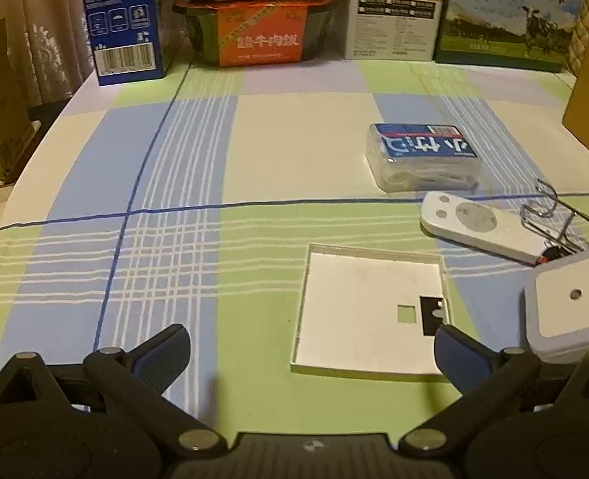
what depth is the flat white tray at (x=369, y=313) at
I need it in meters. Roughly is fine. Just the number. 0.21
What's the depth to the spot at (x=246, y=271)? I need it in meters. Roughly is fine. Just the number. 0.23
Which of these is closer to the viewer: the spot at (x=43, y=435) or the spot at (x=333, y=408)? spot at (x=43, y=435)
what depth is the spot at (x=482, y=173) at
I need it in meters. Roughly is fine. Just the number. 0.30
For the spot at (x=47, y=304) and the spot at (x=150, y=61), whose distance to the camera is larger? spot at (x=150, y=61)
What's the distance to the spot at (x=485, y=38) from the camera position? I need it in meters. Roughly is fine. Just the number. 0.45
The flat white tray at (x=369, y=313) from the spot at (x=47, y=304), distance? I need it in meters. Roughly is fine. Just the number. 0.20
